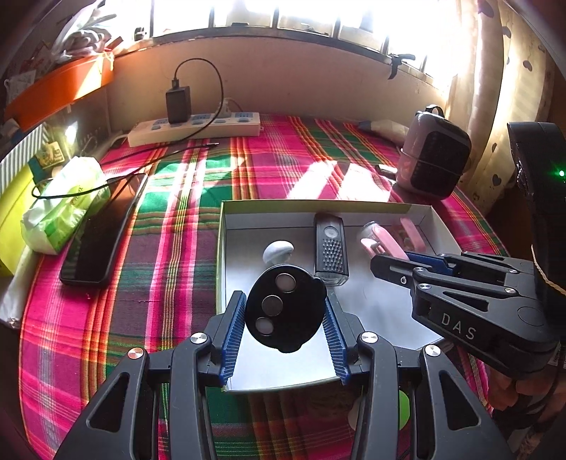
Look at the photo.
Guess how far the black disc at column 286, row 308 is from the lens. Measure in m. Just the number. 0.109
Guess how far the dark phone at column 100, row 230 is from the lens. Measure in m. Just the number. 0.176
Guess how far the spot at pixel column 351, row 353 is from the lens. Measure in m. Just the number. 0.070
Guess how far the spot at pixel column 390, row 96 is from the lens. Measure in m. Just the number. 0.436
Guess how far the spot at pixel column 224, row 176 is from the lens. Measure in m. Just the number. 0.259
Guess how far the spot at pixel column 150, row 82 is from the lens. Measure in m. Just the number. 0.321
